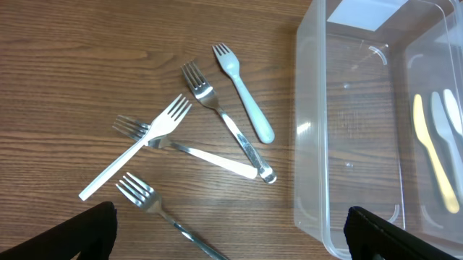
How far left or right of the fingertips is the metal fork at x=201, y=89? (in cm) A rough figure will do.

4 centimetres to the left.

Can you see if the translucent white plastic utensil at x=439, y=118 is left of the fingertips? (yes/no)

No.

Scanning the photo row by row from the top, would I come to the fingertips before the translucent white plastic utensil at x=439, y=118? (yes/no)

No.

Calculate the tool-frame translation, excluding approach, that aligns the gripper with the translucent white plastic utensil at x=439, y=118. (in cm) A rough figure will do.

29 centimetres to the right, then 6 centimetres down.

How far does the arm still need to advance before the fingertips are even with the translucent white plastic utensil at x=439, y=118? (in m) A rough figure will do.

0.23 metres.

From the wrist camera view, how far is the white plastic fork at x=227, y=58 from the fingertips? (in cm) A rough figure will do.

27 centimetres.

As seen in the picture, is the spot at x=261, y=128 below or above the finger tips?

Above.

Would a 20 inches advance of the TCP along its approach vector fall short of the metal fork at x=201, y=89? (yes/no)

No.

